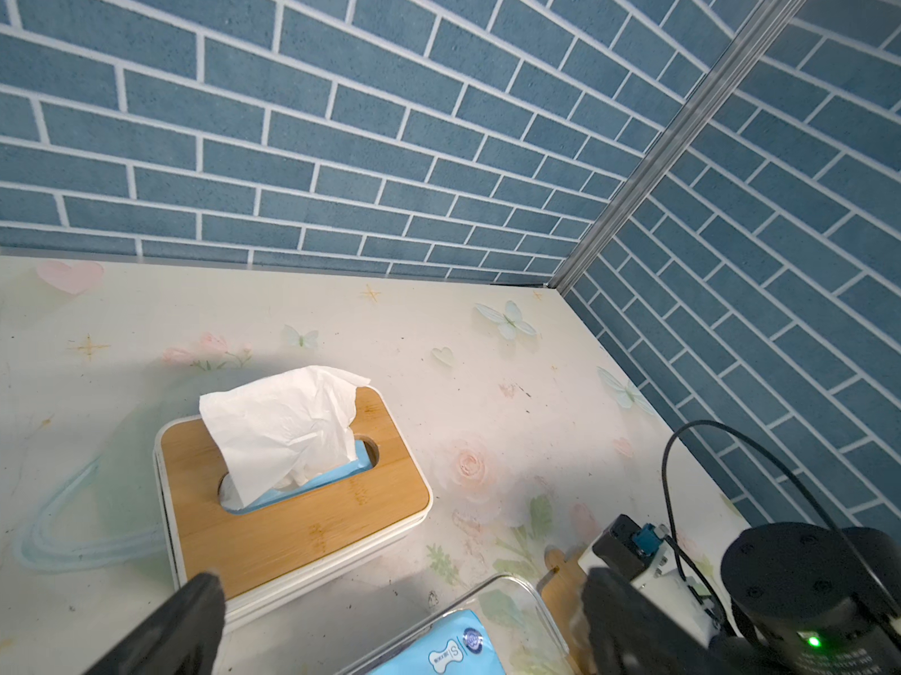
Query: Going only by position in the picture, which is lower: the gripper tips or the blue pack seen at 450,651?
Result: The blue pack seen at 450,651 is lower in the picture.
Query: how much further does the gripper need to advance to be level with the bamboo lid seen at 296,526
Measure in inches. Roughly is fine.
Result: Approx. 4 inches.
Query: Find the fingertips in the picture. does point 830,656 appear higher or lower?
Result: Point 830,656 is lower in the picture.
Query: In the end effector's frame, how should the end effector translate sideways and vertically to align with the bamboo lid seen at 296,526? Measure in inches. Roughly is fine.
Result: The alignment correction needed for the bamboo lid seen at 296,526 in the gripper frame is 3 inches to the left and 4 inches down.
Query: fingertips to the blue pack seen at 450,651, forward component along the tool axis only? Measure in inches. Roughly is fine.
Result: I'd say 3 inches.
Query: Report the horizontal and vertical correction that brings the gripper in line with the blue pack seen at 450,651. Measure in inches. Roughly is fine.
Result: 1 inch to the right and 7 inches down, then it's aligned.
